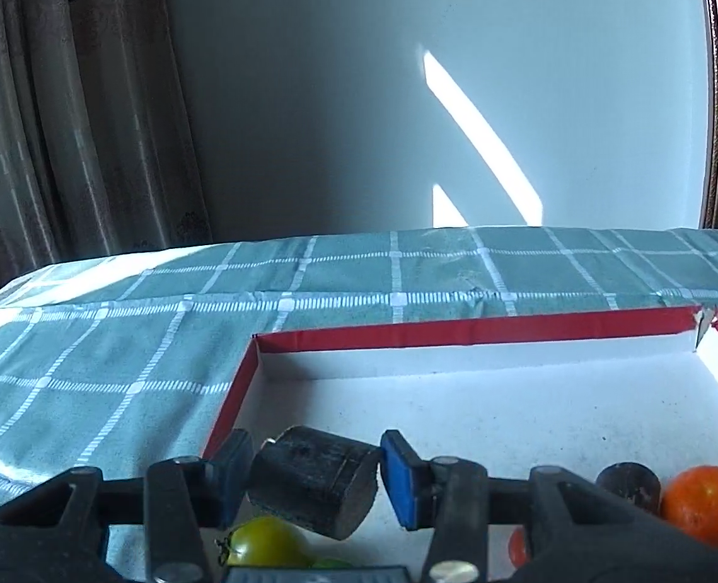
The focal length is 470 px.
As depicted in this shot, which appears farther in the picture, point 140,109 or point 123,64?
point 140,109

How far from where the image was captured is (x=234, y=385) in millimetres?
242

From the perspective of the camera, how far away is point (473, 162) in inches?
38.38

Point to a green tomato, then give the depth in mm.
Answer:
(264, 544), 151 mm

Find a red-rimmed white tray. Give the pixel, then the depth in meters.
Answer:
(521,328), 0.280 meters

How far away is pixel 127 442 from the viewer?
23.9cm

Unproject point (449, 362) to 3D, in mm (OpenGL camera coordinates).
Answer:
(56, -43, -283)

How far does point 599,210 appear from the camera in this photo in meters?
0.916

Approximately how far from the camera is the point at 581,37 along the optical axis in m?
0.768

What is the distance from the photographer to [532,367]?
0.919 feet

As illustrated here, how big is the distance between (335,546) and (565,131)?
0.932 m

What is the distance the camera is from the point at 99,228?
0.846m

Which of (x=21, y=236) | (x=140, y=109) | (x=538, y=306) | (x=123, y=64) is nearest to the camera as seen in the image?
(x=538, y=306)

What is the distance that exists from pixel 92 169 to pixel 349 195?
0.582 meters

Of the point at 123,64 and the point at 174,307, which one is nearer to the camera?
the point at 174,307

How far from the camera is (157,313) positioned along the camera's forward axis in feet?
1.253

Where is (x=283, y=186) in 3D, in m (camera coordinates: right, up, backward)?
(-0.184, 0.262, -1.140)

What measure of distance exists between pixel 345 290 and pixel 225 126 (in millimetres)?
871

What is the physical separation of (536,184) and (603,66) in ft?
1.001
